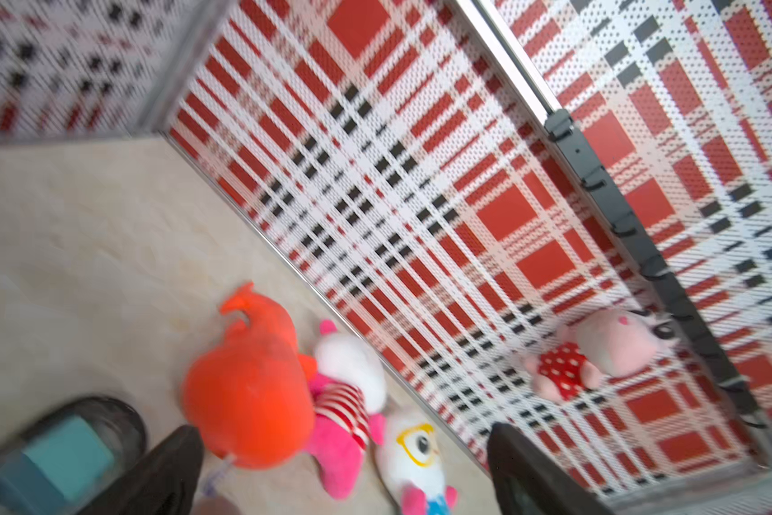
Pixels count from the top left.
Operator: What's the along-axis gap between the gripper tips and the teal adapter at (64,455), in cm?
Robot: 6.2 centimeters along the approach axis.
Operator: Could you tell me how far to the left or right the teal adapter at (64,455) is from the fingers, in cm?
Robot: 18.0 centimeters to the left, approximately.
